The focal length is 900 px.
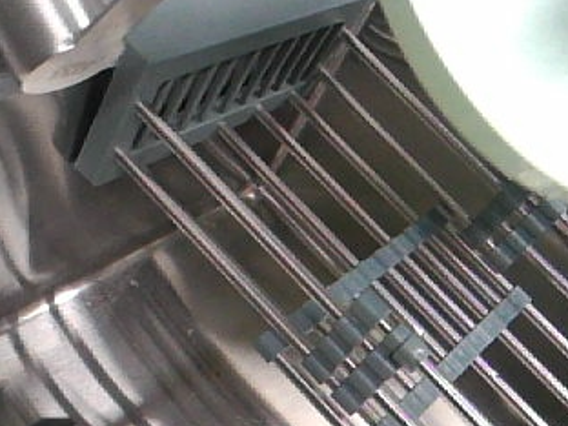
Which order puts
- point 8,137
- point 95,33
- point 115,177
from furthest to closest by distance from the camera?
point 115,177 → point 8,137 → point 95,33

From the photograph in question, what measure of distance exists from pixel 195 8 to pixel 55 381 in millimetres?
228

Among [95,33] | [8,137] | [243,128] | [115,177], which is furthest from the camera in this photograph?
[243,128]

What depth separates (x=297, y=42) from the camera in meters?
0.54

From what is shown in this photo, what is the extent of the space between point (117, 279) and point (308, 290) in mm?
217

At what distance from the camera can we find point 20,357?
528mm

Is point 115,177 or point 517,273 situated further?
point 517,273

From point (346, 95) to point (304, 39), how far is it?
2.15 inches

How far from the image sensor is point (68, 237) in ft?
1.70

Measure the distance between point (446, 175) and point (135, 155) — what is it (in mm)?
201

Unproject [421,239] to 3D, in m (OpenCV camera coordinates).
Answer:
(0.084, 0.016, 0.542)

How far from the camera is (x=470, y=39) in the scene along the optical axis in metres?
0.34

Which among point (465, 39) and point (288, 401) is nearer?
point (465, 39)

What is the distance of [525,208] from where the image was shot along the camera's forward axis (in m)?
0.53

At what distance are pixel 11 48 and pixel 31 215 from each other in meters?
0.15

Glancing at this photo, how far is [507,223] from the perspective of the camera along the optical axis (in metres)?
0.54

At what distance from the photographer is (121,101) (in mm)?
438

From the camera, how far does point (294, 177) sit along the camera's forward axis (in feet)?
1.87

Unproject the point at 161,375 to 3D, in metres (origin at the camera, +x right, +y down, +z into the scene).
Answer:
(-0.076, 0.101, 0.562)

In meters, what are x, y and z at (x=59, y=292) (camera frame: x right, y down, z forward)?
(-0.135, 0.049, 0.556)

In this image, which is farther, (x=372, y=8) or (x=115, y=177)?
(x=372, y=8)

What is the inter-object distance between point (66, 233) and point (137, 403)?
112 millimetres

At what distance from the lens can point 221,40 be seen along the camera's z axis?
1.499 feet
